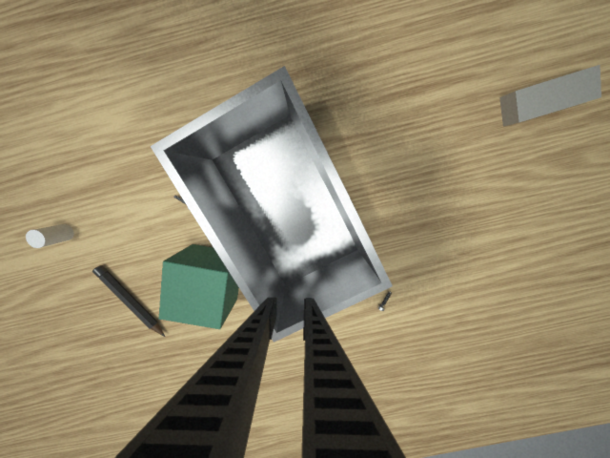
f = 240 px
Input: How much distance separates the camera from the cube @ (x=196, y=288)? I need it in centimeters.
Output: 18.4 centimeters
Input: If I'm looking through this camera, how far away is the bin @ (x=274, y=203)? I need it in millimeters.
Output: 217 millimeters
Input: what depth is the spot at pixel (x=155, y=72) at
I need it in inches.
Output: 7.8 inches
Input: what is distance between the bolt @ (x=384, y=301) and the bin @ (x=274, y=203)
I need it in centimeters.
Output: 14.2 centimeters
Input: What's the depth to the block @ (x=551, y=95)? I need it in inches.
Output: 7.3 inches
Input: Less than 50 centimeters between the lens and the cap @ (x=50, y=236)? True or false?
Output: true
